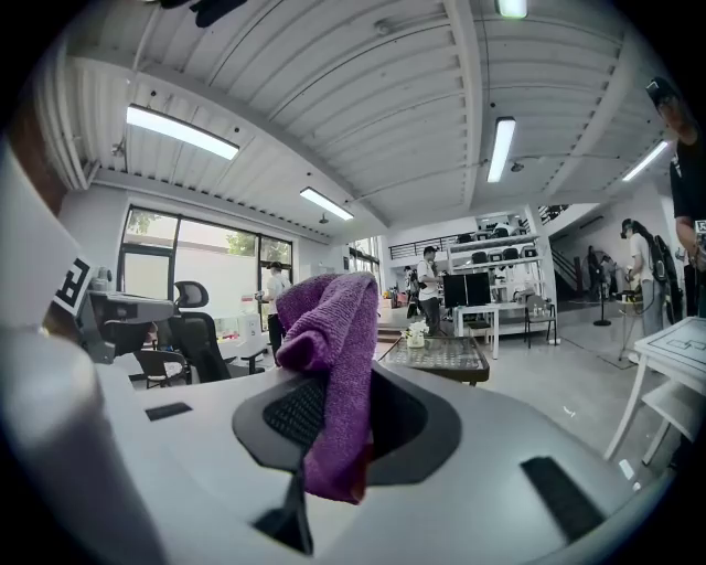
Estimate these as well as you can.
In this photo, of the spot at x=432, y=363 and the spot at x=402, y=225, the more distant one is the spot at x=402, y=225.
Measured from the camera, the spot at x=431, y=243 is 5.21 m away.
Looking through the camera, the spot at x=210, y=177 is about 1.83 m away.
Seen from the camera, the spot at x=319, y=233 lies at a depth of 4.72 m.
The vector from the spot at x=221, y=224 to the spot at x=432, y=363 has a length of 4.02 m.
